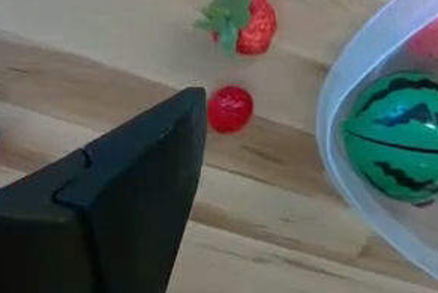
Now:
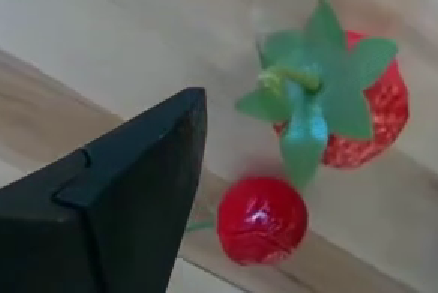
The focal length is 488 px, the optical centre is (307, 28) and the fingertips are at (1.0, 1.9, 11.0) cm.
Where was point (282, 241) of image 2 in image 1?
[241, 115]
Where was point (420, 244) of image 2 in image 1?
[307, 100]
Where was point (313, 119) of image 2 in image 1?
[230, 28]
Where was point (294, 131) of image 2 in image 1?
[226, 36]
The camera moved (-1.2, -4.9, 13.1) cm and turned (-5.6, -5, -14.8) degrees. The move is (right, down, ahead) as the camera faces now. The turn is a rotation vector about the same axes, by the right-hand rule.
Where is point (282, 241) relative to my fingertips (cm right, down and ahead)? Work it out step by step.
Match in image 1: (241, 115)
Lens distortion: small
With the camera's turn undone = (241, 115) rotated by (5.6, 5, 14.8) degrees = (271, 53)
Disparity in y = 53 − 241 = -188 px
Pixels from centre = 53 − 28 = 25 px
Depth = (focal length × move down − pixels from centre × move ahead) ÷ disparity = (488 × (-4.9) − 25 × 13.1) ÷ (-188) = (-2391.2 − 327.5) ÷ (-188) = -2718.7 ÷ (-188) = 14.5 cm
Right of the camera = (x − centre x) × depth ÷ focal length = (282 − 307) × 14.5 ÷ 488 = -0.7 cm
Down from the camera = (y − centre y) × depth ÷ focal length = (241 − 28) × 14.5 ÷ 488 = 6.3 cm
Offset = (right, down, depth) − fingertips = (-0.7, 6.3, 14.5) − (1.0, 1.9, 11.0) = (-1.7, 4.4, 3.5) cm
Between the fingers? no
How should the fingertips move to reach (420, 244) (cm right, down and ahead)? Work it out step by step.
Match in image 1: (307, 100)
Lens distortion: small
With the camera's turn undone = (307, 100) rotated by (5.6, 5, 14.8) degrees = (337, 56)
Disparity in y = 56 − 244 = -188 px
Pixels from centre = 56 − 28 = 28 px
Depth = (focal length × move down − pixels from centre × move ahead) ÷ disparity = (488 × (-4.9) − 28 × 13.1) ÷ (-188) = (-2391.2 − 366.8) ÷ (-188) = -2758 ÷ (-188) = 14.7 cm
Right of the camera = (x − centre x) × depth ÷ focal length = (420 − 307) × 14.7 ÷ 488 = 3.4 cm
Down from the camera = (y − centre y) × depth ÷ focal length = (244 − 28) × 14.7 ÷ 488 = 6.5 cm
Offset = (right, down, depth) − fingertips = (3.4, 6.5, 14.7) − (1.0, 1.9, 11.0) = (2.4, 4.6, 3.7) cm
Between the fingers? no
